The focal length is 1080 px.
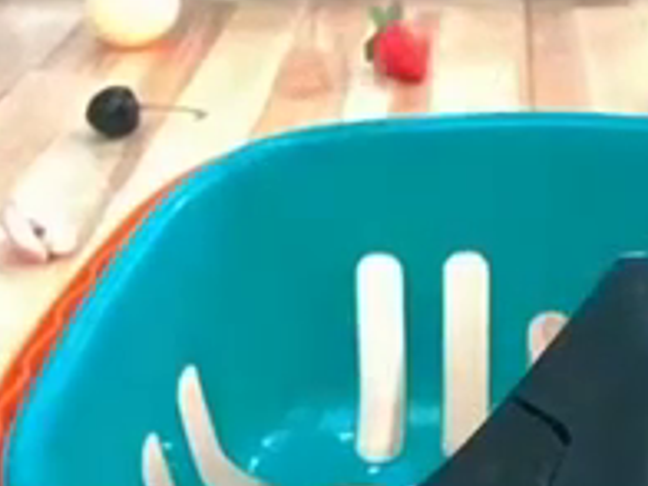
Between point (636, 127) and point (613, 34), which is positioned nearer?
point (636, 127)

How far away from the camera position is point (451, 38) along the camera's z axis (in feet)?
2.163

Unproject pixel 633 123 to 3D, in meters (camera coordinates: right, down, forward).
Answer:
(0.089, -0.034, 0.305)

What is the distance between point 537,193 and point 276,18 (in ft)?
1.362

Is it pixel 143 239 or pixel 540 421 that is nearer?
pixel 540 421

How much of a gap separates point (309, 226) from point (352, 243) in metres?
0.014

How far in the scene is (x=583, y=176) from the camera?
12.26 inches

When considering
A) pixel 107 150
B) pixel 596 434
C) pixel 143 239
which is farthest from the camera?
pixel 107 150

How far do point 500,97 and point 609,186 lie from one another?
27.6cm

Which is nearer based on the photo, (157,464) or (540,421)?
(540,421)

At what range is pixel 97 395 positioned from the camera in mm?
271

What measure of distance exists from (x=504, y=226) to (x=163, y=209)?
0.315 ft

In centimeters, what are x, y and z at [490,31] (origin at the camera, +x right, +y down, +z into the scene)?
(10.3, -13.2, 66.8)

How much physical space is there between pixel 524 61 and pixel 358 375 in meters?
0.325

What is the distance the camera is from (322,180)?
32.2 centimetres

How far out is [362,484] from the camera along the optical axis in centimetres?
33.8

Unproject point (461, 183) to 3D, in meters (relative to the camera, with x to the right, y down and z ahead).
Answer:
(0.040, -0.017, 0.320)

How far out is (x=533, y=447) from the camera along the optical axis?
69 mm

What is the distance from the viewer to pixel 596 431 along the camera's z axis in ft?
0.230

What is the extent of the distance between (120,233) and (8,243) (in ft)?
0.624

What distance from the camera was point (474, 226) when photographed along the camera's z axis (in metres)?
0.325

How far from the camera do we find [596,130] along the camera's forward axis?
30.4cm

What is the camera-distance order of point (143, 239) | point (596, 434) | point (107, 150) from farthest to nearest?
point (107, 150), point (143, 239), point (596, 434)
